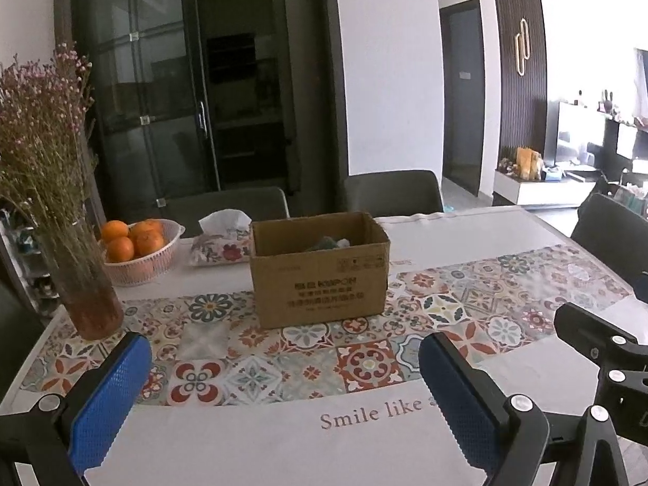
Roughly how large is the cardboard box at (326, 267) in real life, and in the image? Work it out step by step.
True size ≈ 22.6 cm
Edges: (251, 276), (388, 261)
Size in the image = sqrt((388 - 251)^2 + (276 - 261)^2) = 138 px
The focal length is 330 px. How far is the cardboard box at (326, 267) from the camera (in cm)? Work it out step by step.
Distance = focal length * true size / size in the image = 330 * 22.6 / 138 = 54.0 cm
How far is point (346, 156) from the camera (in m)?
1.676
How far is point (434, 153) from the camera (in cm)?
169.4
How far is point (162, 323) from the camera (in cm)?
60.6
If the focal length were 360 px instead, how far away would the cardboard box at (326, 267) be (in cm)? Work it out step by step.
Distance = focal length * true size / size in the image = 360 * 22.6 / 138 = 59.0 cm
